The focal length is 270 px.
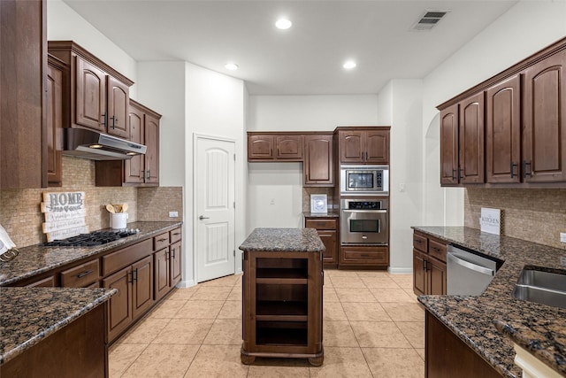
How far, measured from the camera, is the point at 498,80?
7.80ft

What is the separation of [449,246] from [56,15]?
168 inches

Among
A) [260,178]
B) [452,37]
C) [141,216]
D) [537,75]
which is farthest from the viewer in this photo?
[260,178]

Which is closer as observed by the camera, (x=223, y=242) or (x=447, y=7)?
(x=447, y=7)

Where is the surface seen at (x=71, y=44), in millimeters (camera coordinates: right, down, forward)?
(-1735, -1181, 2252)

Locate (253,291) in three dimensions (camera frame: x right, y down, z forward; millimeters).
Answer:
(-232, 803, 2150)

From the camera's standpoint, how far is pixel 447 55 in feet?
12.0

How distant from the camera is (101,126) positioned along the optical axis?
2.60 m

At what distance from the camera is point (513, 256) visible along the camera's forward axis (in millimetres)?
1989

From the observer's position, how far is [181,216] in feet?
12.5

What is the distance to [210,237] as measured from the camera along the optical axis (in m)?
4.02

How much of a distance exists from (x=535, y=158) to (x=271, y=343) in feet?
8.04

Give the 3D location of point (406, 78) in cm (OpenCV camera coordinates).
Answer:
(197, -177, 440)

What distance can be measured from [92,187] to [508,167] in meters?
4.05

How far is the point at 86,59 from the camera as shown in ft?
7.92

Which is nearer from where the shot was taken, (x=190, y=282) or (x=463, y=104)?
(x=463, y=104)

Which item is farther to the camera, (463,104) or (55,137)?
(463,104)

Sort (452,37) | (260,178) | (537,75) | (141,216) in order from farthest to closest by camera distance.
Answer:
(260,178) → (141,216) → (452,37) → (537,75)

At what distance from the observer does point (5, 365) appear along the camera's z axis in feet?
2.87

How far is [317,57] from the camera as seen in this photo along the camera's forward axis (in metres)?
3.71

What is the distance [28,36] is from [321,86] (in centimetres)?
409

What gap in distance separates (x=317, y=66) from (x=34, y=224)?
3.73 meters

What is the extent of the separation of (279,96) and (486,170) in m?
3.68
